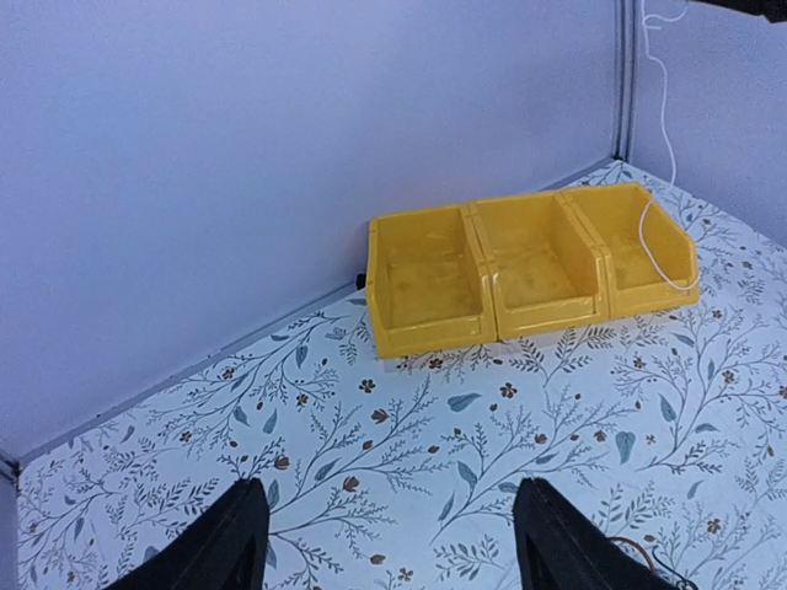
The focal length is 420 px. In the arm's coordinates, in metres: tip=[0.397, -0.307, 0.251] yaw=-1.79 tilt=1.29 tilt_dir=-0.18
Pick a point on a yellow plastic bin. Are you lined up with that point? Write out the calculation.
Yellow plastic bin: at (427, 275)
Where the gripper would land if lowered vertically: below the picture
Gap right in the picture ≈ 0.009 m
Gap up in the picture ≈ 0.366 m
Picture right, in the arm's axes = (cos(yaw), sin(yaw)) = (cos(-1.79), sin(-1.79)) = (-0.217, -0.976)
Picture up, in the arm's axes = (-sin(yaw), cos(yaw)) = (0.976, -0.217)
Move = gap right * picture right + gap up * picture up = 0.009 * (-0.217, -0.976) + 0.366 * (0.976, -0.217) = (0.355, -0.088) m
Target = tip + move = (0.397, -0.307) + (0.355, -0.088) = (0.752, -0.395) m
Distance to move = sqrt(0.355^2 + (-0.088)^2) = 0.366 m
Lined up (within 0.02 m)? 0.366 >= 0.02, so no
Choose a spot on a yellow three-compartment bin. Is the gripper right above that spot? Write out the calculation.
Yellow three-compartment bin: at (509, 267)
Where the gripper would land if lowered vertically: below the picture
Gap right in the picture ≈ 0.112 m
Gap up in the picture ≈ 0.361 m
Picture right, in the arm's axes = (cos(yaw), sin(yaw)) = (cos(-1.79), sin(-1.79)) = (-0.217, -0.976)
Picture up, in the arm's axes = (-sin(yaw), cos(yaw)) = (0.976, -0.217)
Move = gap right * picture right + gap up * picture up = 0.112 * (-0.217, -0.976) + 0.361 * (0.976, -0.217) = (0.328, -0.188) m
Target = tip + move = (0.397, -0.307) + (0.328, -0.188) = (0.725, -0.495) m
Distance to move = sqrt(0.328^2 + (-0.188)^2) = 0.378 m
Lined up (within 0.02 m)? 0.378 >= 0.02, so no
